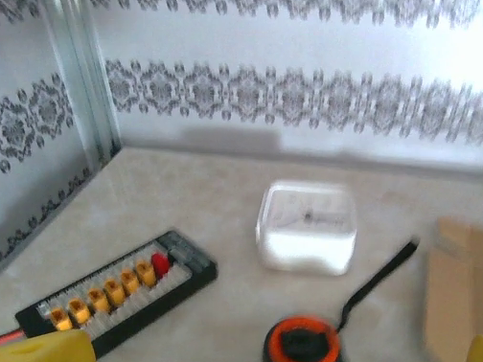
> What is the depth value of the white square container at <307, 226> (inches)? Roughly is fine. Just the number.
14
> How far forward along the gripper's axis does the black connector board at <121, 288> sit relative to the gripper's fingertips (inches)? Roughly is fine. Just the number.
7
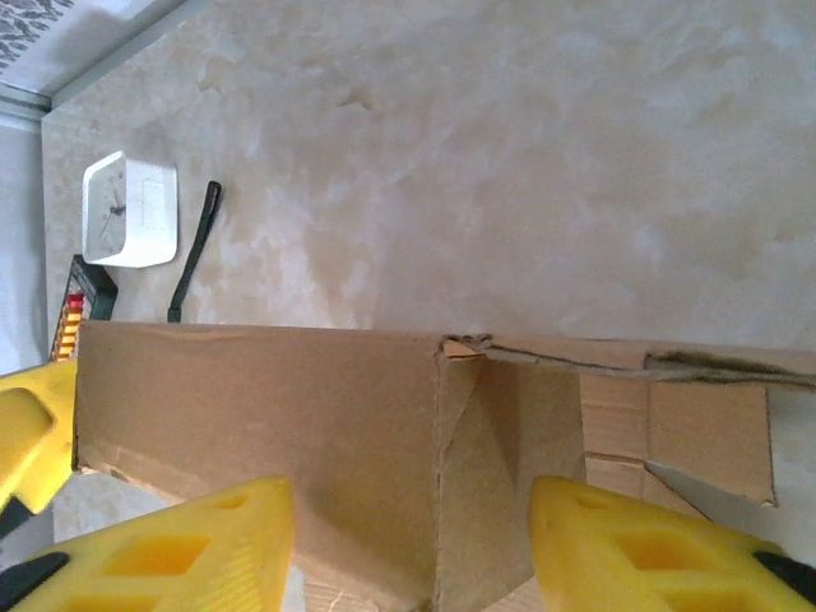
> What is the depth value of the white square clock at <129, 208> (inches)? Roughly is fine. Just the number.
15
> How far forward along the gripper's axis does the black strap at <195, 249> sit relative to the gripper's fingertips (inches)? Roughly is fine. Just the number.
12
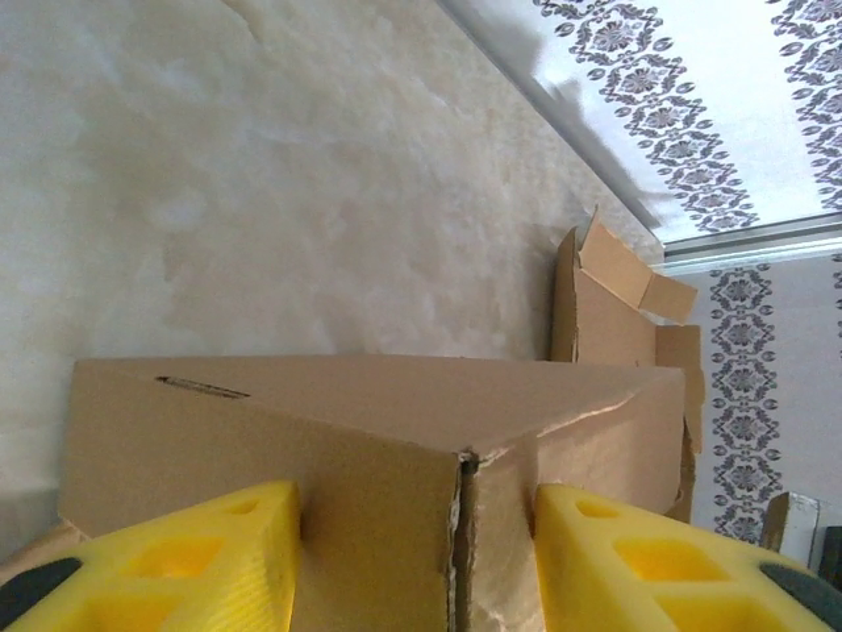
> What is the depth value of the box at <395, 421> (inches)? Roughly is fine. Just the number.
4
